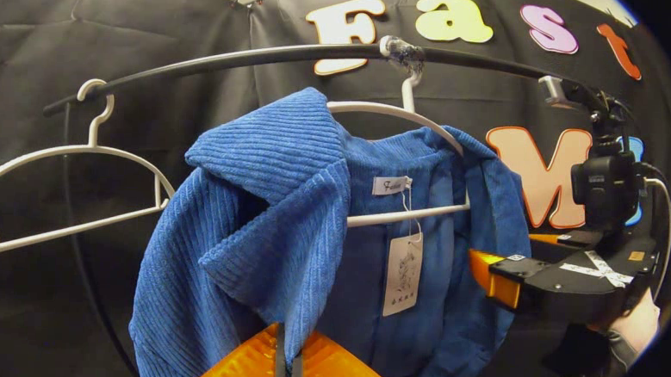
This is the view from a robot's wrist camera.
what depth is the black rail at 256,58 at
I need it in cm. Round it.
21

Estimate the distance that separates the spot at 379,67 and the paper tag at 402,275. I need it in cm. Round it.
68

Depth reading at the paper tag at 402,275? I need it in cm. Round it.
23

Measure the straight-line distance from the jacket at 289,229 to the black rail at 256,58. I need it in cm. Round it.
18

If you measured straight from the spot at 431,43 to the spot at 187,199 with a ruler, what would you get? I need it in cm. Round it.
79

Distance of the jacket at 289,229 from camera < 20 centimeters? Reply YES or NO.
YES.

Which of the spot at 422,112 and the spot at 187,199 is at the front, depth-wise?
spot at 187,199

